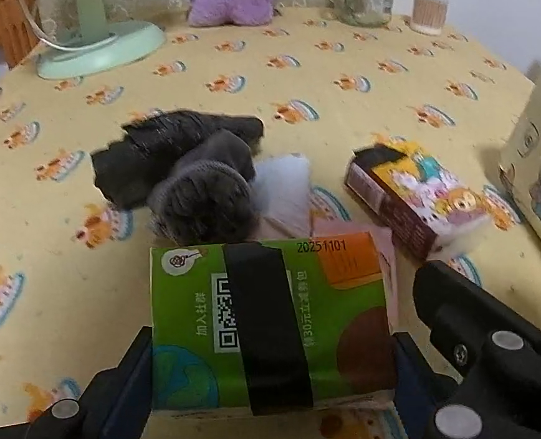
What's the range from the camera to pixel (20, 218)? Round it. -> Close to 21 cm.
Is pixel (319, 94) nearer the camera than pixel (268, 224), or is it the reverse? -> Looks like pixel (268, 224).
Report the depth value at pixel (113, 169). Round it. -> Its depth is about 18 cm.
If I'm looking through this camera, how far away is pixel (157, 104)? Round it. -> Roughly 31 cm.
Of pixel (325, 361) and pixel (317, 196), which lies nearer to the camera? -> Pixel (325, 361) is nearer the lens.
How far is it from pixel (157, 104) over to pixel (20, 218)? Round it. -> Looks like 15 cm.
